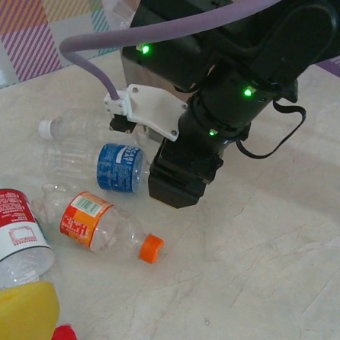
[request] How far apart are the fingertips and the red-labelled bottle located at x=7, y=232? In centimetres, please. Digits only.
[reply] 29.0
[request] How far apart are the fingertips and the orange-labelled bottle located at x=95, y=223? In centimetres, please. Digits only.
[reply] 26.3
